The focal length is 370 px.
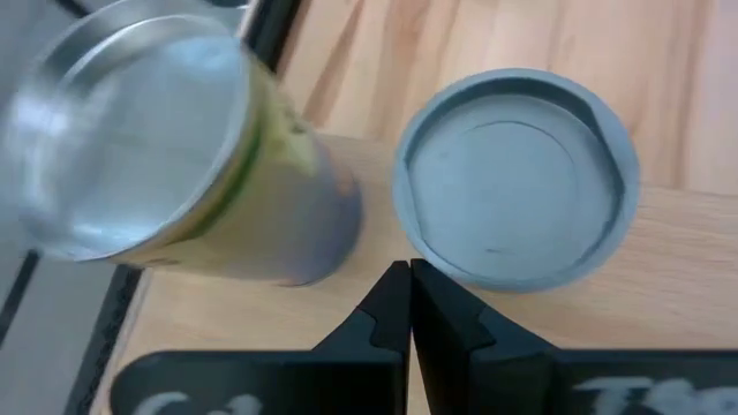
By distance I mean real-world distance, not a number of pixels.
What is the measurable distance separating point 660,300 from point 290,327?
0.429 ft

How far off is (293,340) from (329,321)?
0.017 m

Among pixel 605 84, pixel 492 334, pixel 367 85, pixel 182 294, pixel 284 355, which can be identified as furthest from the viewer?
pixel 367 85

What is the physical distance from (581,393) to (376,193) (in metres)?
0.120

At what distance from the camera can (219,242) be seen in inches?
3.48

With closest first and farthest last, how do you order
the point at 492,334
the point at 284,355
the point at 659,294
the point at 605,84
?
1. the point at 284,355
2. the point at 492,334
3. the point at 659,294
4. the point at 605,84

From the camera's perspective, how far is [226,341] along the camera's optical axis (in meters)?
0.153

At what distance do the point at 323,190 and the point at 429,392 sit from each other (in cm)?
6.6

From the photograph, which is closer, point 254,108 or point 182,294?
point 254,108

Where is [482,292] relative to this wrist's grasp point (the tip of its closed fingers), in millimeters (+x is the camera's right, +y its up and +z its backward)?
(29, -10, -24)

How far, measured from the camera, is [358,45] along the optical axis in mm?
226

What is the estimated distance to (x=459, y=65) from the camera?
206 millimetres

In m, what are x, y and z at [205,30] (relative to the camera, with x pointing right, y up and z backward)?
(-0.039, 0.042, -0.086)

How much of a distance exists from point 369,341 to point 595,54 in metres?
0.199

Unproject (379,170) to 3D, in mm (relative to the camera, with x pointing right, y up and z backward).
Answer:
(3, 17, -155)

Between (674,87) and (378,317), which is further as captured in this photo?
(674,87)

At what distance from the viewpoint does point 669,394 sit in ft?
0.119

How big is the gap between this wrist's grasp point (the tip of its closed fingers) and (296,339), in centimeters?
6.3

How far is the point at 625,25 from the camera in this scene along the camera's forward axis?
0.616 feet

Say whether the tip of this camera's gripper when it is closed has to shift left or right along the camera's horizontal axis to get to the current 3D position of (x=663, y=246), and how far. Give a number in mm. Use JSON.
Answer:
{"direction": "right", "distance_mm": 88}

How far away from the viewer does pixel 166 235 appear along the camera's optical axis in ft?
0.247

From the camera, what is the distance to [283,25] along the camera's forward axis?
0.239 meters

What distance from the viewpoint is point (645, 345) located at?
119 mm

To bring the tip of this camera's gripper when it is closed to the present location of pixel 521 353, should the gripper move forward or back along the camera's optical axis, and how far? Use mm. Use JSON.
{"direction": "back", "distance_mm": 52}

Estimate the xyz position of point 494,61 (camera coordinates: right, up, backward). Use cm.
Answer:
(6.6, 8.1, -20.1)

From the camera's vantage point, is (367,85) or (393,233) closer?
(393,233)

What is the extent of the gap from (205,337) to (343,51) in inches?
6.91
